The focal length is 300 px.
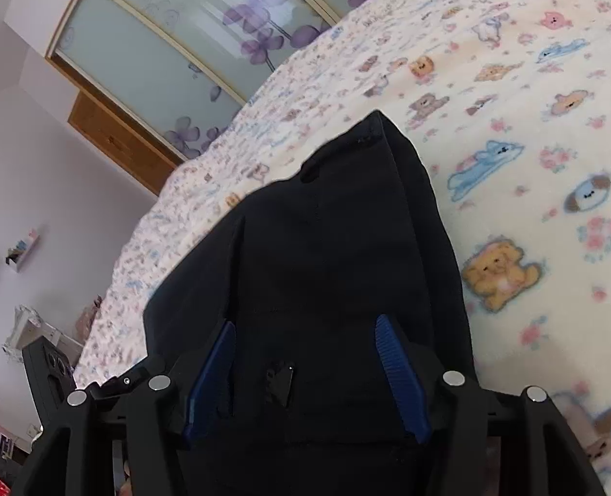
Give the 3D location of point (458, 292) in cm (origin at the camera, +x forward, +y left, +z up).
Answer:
(9.3, -5.3, -1.6)

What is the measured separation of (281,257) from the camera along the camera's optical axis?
14.8 cm

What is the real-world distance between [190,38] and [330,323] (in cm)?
227.2

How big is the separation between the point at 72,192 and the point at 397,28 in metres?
3.331

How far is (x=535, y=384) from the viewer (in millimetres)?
69

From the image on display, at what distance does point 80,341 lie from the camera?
1.883 meters

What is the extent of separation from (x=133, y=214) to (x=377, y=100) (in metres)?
3.420

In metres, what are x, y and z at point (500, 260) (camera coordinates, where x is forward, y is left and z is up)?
(0.104, -0.079, -0.005)

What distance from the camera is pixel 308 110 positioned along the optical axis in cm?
43.2

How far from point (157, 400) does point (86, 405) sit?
21mm

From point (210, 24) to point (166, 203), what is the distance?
4.881ft

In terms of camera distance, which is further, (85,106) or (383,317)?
(85,106)

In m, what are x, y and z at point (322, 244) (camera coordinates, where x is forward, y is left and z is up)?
(0.131, -0.007, 0.001)

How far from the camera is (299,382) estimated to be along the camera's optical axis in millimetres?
113

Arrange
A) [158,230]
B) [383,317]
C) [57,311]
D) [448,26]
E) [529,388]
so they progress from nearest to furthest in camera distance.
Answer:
1. [529,388]
2. [383,317]
3. [448,26]
4. [158,230]
5. [57,311]

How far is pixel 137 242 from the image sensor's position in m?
0.945

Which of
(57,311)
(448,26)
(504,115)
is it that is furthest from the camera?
(57,311)

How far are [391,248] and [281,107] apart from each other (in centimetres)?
69.3

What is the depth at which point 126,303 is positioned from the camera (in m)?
0.660

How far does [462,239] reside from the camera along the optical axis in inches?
4.85

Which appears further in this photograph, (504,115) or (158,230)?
(158,230)

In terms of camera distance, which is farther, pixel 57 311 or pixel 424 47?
pixel 57 311

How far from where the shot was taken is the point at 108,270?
2.510m
